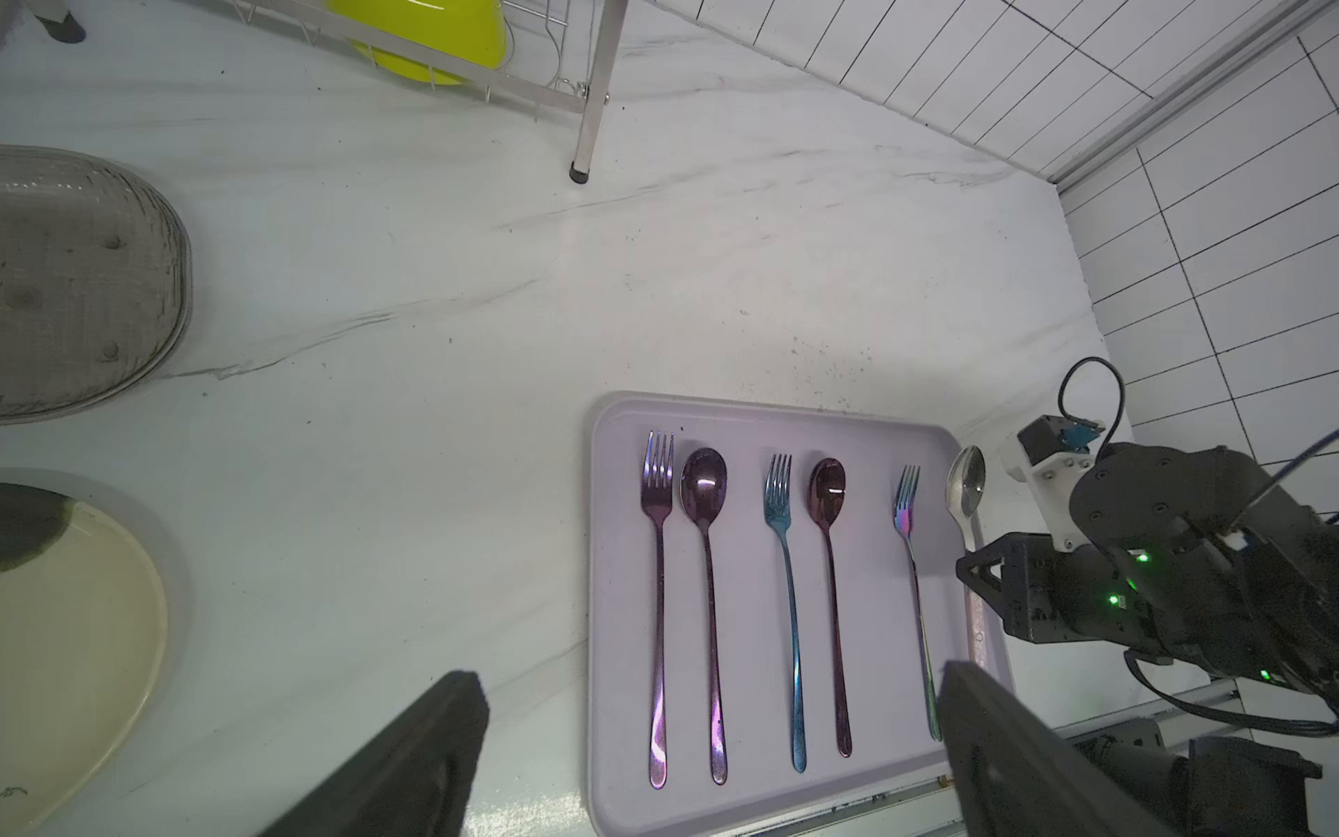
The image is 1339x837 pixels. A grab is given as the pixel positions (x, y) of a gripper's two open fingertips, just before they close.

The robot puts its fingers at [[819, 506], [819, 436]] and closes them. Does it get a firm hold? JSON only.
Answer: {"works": false, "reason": "finger_hits_object"}

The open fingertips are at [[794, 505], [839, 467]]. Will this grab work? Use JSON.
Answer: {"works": true}

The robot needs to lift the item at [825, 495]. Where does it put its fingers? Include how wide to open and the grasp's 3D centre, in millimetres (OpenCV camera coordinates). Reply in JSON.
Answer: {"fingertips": [[786, 481], [850, 515]], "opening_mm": 69, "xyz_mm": [117, 65, 403]}

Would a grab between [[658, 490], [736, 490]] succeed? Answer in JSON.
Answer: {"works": true}

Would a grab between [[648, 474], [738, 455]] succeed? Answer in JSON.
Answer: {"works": true}

